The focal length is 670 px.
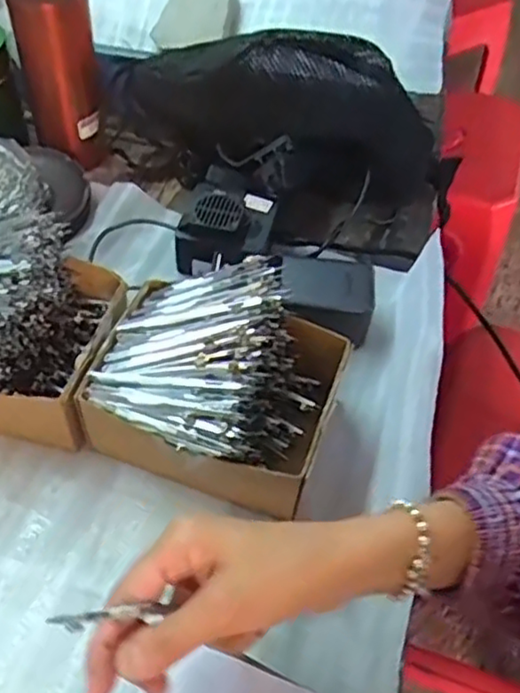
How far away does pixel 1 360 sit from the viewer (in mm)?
446

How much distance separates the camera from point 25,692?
374mm

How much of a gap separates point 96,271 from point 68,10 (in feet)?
0.752

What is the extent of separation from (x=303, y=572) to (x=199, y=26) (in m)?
0.536

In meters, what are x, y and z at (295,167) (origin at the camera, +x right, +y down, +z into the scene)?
(0.030, -0.156, 0.592)

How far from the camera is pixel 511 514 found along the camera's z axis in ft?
1.085

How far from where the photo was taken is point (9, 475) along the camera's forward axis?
45.3cm

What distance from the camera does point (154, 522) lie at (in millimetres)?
451

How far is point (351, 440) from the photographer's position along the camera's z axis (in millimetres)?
490

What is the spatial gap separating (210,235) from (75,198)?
0.137 meters

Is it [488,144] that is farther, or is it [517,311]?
[517,311]

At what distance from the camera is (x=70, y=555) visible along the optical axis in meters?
0.427

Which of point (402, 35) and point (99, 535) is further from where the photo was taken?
point (402, 35)

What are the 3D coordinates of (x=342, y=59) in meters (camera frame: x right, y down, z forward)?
(0.066, -0.233, 0.557)

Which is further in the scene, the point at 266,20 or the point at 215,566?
the point at 266,20

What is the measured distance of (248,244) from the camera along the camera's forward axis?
55.6 centimetres

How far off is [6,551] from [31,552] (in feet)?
0.058

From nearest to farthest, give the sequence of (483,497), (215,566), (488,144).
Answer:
1. (215,566)
2. (483,497)
3. (488,144)

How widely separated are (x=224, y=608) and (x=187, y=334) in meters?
0.198

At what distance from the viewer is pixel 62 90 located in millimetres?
600

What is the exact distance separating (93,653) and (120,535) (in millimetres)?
152

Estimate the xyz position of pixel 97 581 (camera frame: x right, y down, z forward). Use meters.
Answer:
(-0.105, 0.152, 0.419)

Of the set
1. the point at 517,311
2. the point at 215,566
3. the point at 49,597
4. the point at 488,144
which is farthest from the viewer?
the point at 517,311
